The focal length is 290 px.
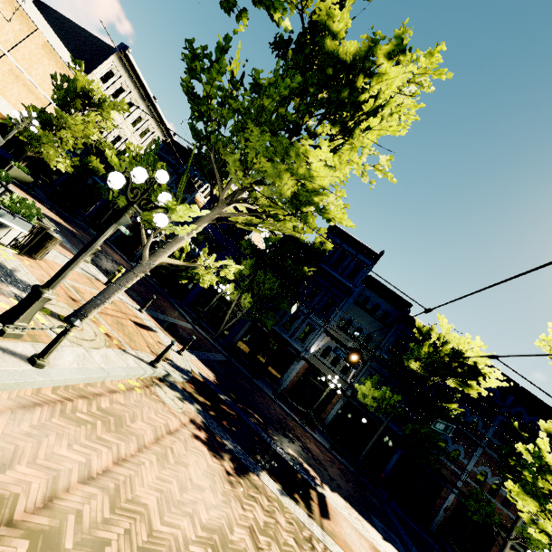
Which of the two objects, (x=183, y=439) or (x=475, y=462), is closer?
(x=183, y=439)

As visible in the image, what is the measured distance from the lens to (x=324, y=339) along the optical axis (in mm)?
23790

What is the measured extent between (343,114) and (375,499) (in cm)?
1810

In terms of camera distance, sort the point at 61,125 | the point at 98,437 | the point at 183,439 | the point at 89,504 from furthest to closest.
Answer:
the point at 61,125, the point at 183,439, the point at 98,437, the point at 89,504

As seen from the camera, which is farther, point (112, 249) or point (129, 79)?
point (129, 79)

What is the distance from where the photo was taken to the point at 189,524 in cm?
423

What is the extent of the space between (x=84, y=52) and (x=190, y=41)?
103ft

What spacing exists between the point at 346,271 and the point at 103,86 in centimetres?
2708

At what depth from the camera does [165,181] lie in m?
5.23

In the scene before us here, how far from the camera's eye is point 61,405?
436 centimetres

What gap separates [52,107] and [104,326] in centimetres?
2428

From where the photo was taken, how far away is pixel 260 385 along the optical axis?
18.6 m

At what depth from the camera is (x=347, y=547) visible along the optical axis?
7654 millimetres

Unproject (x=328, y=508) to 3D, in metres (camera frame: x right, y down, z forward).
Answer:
(1.61, 7.20, 9.05)

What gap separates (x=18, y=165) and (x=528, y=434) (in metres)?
35.9

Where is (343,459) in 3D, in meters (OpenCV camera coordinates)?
(4.17, 11.33, 18.05)

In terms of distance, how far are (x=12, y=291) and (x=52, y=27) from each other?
1422 inches

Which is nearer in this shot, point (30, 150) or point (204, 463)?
point (204, 463)

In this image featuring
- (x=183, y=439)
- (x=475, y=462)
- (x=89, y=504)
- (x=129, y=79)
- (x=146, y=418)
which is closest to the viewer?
(x=89, y=504)

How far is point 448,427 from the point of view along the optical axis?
1276cm

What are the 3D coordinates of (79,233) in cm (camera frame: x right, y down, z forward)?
(-1298, -284, 1891)

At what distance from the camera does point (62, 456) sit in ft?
11.9

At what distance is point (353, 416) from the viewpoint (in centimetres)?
2186
